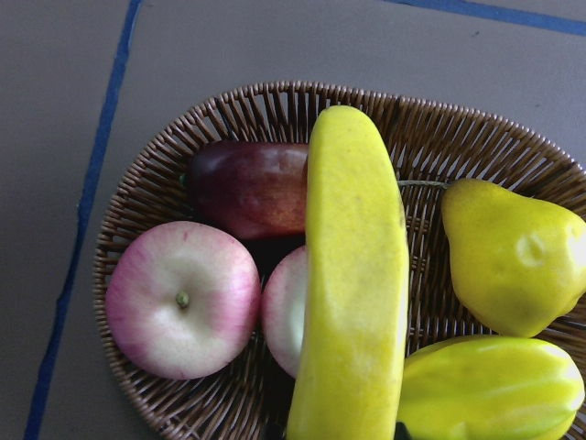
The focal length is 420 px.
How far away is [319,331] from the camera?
0.124 m

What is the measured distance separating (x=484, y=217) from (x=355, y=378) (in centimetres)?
14.9

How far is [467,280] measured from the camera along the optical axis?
226 millimetres

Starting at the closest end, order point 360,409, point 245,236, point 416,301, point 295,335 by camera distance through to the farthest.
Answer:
point 360,409, point 295,335, point 245,236, point 416,301

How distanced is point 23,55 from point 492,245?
0.343 meters

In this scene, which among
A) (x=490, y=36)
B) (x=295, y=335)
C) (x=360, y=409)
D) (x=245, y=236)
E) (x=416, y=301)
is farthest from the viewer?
(x=490, y=36)

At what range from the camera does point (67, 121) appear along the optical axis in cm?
30.5

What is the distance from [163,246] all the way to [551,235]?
0.629 ft

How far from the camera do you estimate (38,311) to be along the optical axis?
0.971 ft

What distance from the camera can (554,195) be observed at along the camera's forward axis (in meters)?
0.254

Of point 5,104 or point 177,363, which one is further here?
point 5,104

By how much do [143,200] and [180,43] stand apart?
0.124m

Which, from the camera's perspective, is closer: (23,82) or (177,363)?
(177,363)

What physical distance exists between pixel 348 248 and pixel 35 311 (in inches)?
10.35

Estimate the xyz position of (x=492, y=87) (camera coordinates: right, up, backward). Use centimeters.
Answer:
(13.6, 9.0, -29.1)

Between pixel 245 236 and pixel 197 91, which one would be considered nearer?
pixel 245 236

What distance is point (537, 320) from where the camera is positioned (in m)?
0.213

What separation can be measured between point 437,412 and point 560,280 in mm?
90

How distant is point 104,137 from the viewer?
0.303 m

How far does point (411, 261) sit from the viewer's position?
0.273 meters

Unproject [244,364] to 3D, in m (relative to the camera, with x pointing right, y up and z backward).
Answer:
(-0.032, -0.094, -0.273)

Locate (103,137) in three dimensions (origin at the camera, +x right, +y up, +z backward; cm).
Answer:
(-13.7, 5.8, -30.3)

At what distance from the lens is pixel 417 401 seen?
0.220 m
